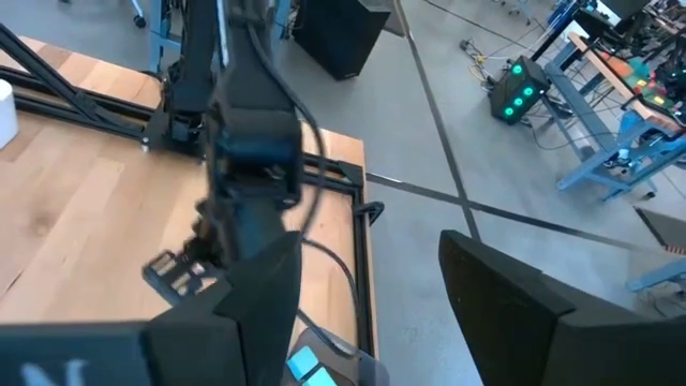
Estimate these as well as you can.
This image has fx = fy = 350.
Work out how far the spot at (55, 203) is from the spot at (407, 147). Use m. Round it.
2.2m
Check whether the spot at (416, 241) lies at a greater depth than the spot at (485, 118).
No
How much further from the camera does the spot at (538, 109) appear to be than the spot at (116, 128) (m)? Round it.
3.3m
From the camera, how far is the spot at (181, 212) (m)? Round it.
0.6m
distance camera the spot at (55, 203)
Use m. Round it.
0.5m
